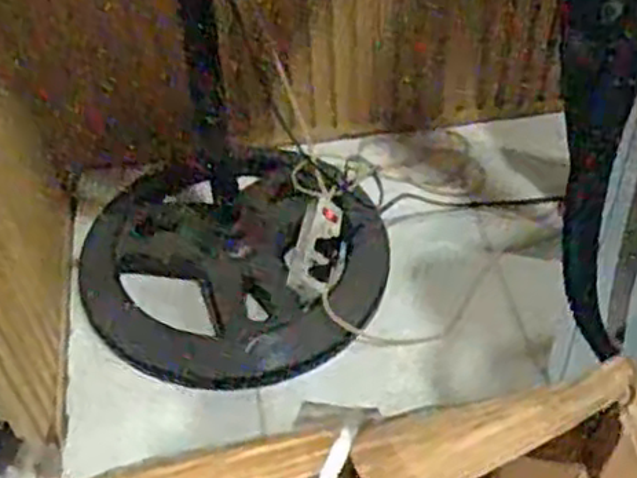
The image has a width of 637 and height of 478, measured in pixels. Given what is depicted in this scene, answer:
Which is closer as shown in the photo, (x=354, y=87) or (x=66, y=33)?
(x=66, y=33)

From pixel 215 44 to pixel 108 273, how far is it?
1.243 ft

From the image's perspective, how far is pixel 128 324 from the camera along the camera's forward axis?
1.348 meters

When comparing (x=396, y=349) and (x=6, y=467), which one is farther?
(x=396, y=349)

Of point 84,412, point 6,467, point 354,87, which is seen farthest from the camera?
point 354,87

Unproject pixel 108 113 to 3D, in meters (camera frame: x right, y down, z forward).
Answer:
(-0.304, -0.180, 1.291)

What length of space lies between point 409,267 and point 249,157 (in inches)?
11.99

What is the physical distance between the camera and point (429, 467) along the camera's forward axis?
55.9 centimetres

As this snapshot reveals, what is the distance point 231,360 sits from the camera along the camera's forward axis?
1.351m

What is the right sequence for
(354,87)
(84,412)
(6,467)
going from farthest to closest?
(354,87) > (84,412) > (6,467)

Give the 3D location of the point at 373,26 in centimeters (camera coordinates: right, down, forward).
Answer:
(8.6, -32.9, 139.5)

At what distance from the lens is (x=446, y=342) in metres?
1.342

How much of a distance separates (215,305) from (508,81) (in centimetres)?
60.5

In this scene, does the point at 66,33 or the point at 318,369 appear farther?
the point at 318,369

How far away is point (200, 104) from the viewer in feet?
4.429

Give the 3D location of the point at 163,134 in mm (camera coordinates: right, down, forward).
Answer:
(-234, -157, 1347)

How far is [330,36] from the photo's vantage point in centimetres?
139.3

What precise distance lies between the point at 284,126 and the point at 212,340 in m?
0.355

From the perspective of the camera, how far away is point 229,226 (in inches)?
54.56

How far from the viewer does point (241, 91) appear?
136.7cm

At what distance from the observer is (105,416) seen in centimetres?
133.4

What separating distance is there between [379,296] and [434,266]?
100mm

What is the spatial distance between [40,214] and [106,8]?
297mm
